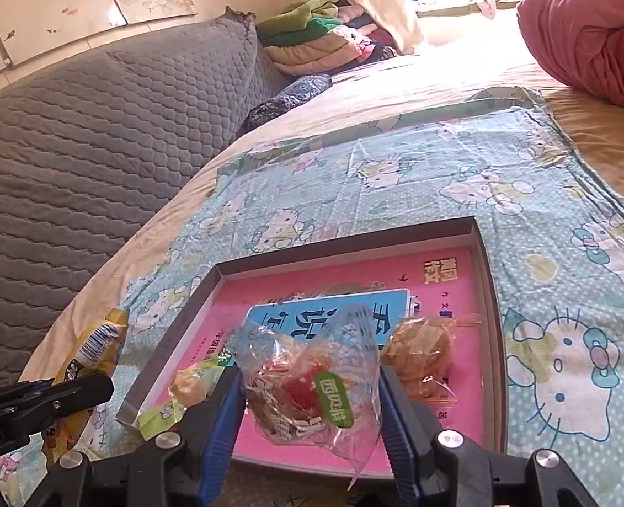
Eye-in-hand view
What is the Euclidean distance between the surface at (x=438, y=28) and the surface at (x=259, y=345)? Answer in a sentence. distance from the surface at (x=438, y=28) to the surface at (x=259, y=345) is roughly 289.8 centimetres
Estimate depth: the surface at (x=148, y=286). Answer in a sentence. The range from the camera to the surface at (x=148, y=286) is 50.1 centimetres.
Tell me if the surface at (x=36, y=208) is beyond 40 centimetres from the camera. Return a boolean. true
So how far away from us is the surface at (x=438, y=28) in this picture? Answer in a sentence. The camera sees the surface at (x=438, y=28) at a depth of 211.7 centimetres.
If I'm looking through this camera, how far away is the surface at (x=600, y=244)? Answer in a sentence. The distance between the lens and the surface at (x=600, y=244) is 23.1 centimetres.
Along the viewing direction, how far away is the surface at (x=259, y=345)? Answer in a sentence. In this image, the depth of the surface at (x=259, y=345) is roughly 12.8 centimetres.
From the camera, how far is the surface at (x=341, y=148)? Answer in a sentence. In this image, the depth of the surface at (x=341, y=148) is roughly 63.7 centimetres.
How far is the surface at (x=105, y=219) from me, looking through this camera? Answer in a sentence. The surface at (x=105, y=219) lies at roughly 72.4 centimetres from the camera.
